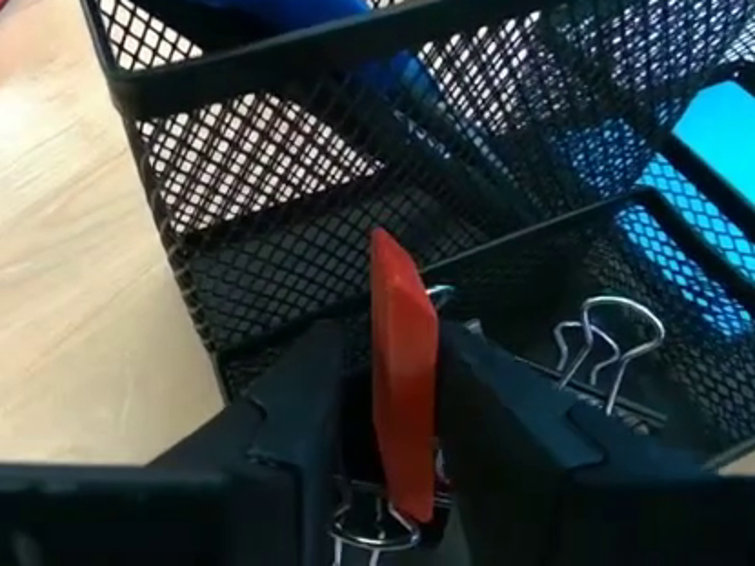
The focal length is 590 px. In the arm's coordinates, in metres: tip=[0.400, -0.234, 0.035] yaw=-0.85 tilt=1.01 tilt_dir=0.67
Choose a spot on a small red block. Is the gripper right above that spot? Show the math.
Small red block: pixel (402, 368)
Spot straight below the gripper: (370, 347)
Error right in the picture ≈ 0.002 m
Error up in the picture ≈ -0.013 m
Picture right, in the arm's axes = (cos(yaw), sin(yaw)) = (cos(-0.85), sin(-0.85)) = (0.660, -0.751)
Picture up, in the arm's axes = (-sin(yaw), cos(yaw)) = (0.751, 0.660)
Move = error right · picture right + error up · picture up = 0.002 · (0.660, -0.751) + (-0.013) · (0.751, 0.660) = (-0.008, -0.010) m
Target = tip + move = (0.400, -0.234) + (-0.008, -0.010) = (0.392, -0.244) m
Distance to move = √((-0.008)² + (-0.010)²) = 0.013 m
Lined up (within 0.02 m)? 0.013 < 0.02, so yes
